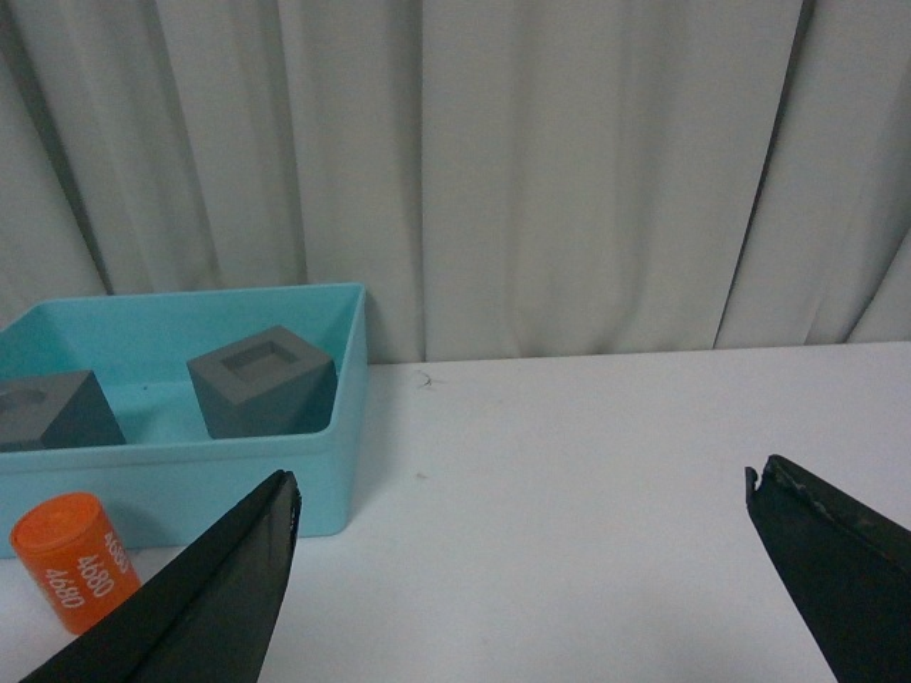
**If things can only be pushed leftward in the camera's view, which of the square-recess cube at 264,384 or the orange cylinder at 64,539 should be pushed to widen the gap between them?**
the orange cylinder

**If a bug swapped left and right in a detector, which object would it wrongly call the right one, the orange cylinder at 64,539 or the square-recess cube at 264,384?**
the orange cylinder

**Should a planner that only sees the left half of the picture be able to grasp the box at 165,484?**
yes

